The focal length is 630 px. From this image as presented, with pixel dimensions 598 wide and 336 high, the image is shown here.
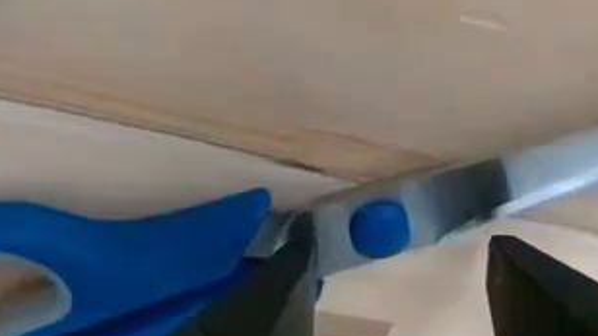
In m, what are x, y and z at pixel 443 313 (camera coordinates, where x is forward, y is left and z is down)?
(0.127, -0.030, 0.030)

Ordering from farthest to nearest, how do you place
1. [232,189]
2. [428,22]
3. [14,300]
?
1. [14,300]
2. [232,189]
3. [428,22]

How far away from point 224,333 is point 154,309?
0.053 meters

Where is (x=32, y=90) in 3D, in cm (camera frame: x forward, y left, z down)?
(9.7, 4.0, -1.2)

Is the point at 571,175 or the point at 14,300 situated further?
the point at 14,300

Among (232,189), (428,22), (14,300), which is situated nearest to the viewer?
(428,22)

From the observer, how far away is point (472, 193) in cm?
10.2

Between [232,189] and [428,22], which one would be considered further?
[232,189]

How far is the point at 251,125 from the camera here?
9.9cm

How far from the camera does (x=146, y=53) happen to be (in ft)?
0.302

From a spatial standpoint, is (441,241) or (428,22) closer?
(428,22)

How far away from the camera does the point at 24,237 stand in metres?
0.110

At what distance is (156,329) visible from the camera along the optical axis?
12.1 cm

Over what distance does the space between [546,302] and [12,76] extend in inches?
3.24

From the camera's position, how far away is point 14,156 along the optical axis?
0.349ft

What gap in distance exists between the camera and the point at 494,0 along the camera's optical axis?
8.4cm

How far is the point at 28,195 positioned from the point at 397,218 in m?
0.064

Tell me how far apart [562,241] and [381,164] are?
39 millimetres

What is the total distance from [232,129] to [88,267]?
3.7 cm

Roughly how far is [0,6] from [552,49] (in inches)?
3.07

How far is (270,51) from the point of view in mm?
91

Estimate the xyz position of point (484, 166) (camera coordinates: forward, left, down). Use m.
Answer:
(0.100, -0.030, 0.000)

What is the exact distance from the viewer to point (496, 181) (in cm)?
10.1
